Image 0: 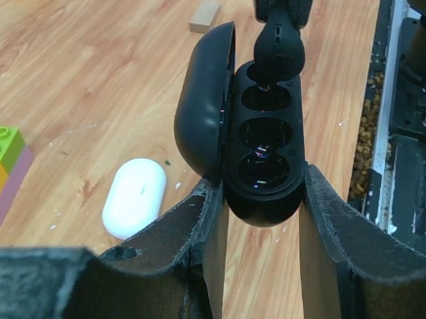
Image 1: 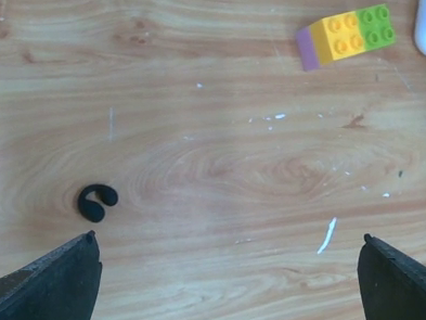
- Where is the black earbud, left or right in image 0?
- right
